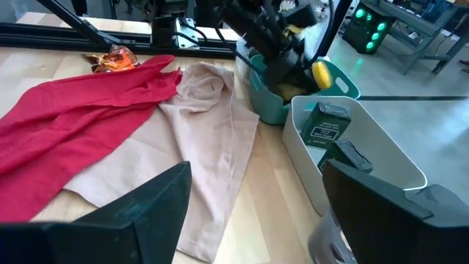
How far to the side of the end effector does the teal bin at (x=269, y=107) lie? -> Around 49 millimeters to the right.
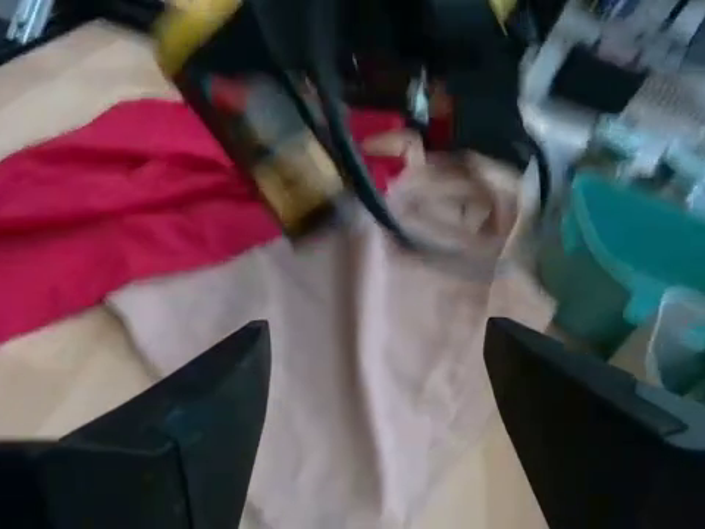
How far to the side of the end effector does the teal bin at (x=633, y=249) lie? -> Around 274 millimeters to the right.
